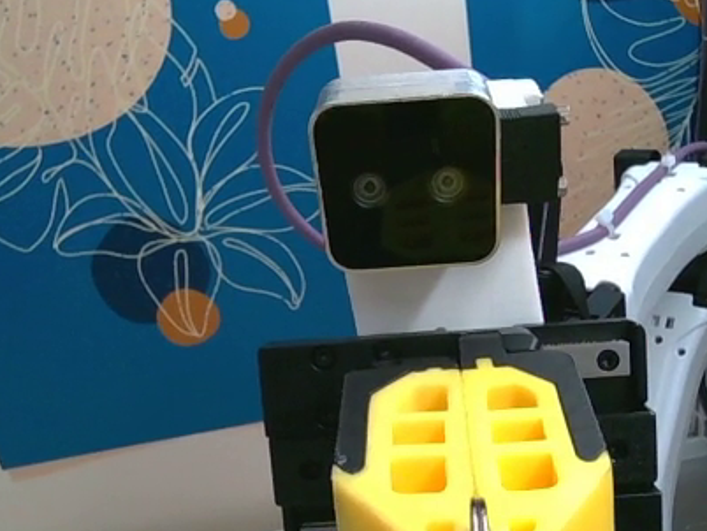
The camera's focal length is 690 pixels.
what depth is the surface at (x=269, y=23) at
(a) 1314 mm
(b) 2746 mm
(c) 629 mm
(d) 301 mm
c

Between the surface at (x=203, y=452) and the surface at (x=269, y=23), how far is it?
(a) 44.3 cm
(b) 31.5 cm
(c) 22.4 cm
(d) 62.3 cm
a

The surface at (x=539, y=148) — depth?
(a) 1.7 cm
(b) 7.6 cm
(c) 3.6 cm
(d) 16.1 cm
d

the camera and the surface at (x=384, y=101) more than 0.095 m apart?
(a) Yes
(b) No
a

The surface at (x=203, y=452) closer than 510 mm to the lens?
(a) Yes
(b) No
b

